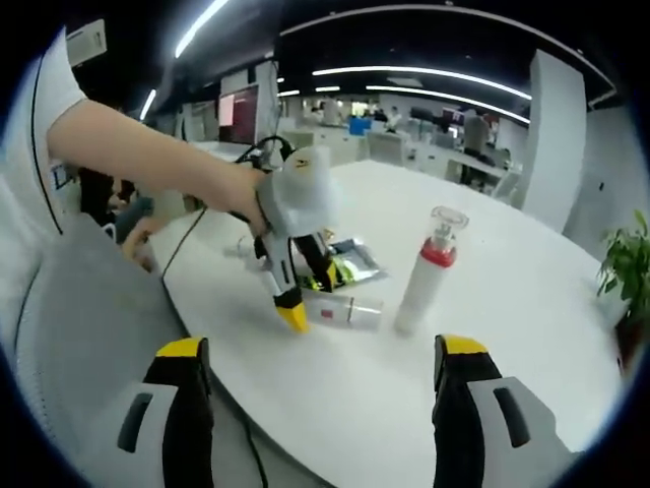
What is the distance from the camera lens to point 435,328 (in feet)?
0.860

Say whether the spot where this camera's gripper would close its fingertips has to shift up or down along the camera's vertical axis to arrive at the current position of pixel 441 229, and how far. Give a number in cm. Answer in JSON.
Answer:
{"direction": "up", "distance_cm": 7.0}

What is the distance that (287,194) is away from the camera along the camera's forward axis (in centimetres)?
17.3

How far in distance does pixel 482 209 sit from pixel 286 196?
82.1 centimetres

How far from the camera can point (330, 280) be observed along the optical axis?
303 millimetres

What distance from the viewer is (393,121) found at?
15.155ft

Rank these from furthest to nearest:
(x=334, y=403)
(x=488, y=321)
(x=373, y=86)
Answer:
(x=373, y=86) > (x=488, y=321) > (x=334, y=403)

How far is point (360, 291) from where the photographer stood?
0.330m

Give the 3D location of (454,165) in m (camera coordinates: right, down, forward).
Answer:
(1.546, -0.923, 2.035)

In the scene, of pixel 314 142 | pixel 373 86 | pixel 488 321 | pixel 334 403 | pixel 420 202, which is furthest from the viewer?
pixel 373 86

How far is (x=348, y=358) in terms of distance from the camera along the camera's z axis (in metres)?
0.234

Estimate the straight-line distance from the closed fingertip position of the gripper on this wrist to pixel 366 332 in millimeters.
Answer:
159

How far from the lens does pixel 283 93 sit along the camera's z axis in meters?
4.531

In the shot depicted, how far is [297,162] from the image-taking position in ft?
0.511

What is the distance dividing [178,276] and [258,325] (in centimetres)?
20.7

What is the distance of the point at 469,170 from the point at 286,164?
124.78 inches

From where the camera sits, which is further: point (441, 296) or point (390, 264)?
point (390, 264)

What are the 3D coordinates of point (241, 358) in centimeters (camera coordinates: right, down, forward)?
(-9.9, 14.1, 22.7)

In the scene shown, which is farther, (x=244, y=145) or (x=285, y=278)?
(x=244, y=145)

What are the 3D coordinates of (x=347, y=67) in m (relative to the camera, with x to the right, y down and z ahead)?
(0.632, -4.229, 3.835)

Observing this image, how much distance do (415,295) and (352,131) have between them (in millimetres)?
2933

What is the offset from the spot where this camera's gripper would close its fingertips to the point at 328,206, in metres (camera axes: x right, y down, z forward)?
(-0.005, -0.087, 0.052)

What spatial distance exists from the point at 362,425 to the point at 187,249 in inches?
18.16

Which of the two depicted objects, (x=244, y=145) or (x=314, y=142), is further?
(x=314, y=142)

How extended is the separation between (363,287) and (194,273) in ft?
1.005

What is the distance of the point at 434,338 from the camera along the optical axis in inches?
9.80

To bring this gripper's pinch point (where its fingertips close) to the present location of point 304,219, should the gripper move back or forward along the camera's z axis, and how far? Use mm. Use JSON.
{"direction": "forward", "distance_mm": 58}
